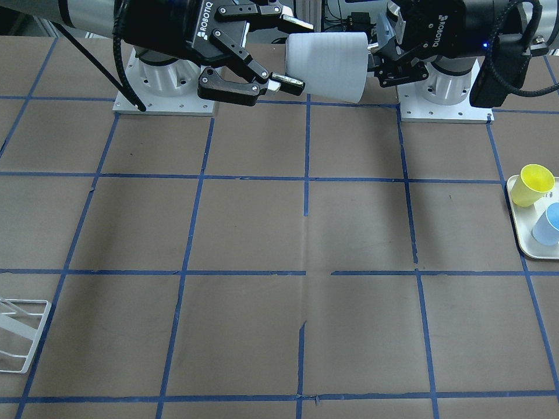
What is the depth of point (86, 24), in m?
0.37
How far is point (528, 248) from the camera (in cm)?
90.1
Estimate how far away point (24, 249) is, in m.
0.85
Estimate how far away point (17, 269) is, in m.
0.83
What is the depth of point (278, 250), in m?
0.87
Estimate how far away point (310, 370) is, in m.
0.75
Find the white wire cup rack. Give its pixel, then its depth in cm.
(31, 320), 77.4 cm
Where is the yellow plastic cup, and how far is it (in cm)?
(533, 182), 94.5 cm
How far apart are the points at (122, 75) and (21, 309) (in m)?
0.65
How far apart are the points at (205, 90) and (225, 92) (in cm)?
1.9
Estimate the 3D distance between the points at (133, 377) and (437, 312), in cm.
58.8
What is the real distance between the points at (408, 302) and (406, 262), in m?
0.09
